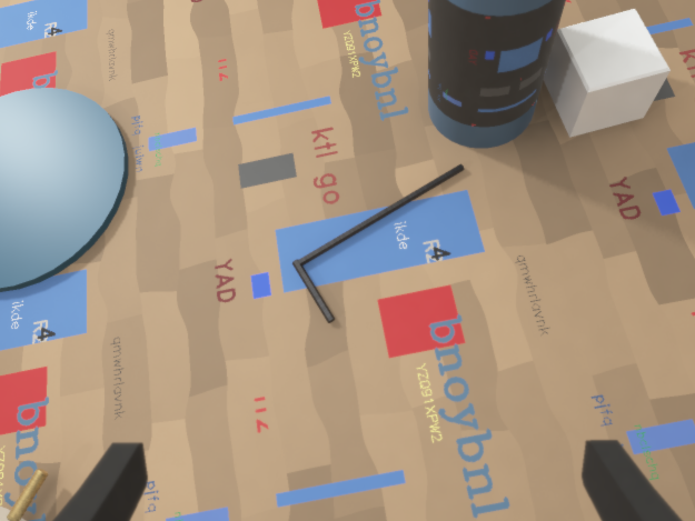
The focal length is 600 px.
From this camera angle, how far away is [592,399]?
199 mm

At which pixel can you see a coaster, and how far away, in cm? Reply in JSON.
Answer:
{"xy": [52, 182], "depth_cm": 25.3}

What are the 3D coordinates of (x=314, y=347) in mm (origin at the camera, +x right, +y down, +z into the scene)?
(-12, 32, 217)

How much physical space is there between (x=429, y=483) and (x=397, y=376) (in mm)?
37

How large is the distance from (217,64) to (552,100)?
0.485 feet

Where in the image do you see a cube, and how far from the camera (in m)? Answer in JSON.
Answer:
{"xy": [604, 72], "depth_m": 0.210}

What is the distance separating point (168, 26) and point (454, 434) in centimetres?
22.5

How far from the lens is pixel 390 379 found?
8.24 inches

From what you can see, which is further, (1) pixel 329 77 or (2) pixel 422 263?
(1) pixel 329 77

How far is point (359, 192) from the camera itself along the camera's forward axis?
0.24 metres

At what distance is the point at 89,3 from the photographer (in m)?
0.30

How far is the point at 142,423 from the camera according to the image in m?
0.21

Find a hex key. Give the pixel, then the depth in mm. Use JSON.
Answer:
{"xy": [355, 231], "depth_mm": 229}

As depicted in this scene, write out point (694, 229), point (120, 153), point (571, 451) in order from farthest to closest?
1. point (120, 153)
2. point (694, 229)
3. point (571, 451)

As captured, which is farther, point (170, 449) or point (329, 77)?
point (329, 77)

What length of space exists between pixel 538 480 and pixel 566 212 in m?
0.10

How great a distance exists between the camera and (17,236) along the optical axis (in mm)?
245

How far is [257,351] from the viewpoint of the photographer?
0.22 meters

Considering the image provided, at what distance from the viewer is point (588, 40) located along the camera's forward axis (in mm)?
216

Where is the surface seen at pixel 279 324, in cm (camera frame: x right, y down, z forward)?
(-2.5, 2.4, 22.2)
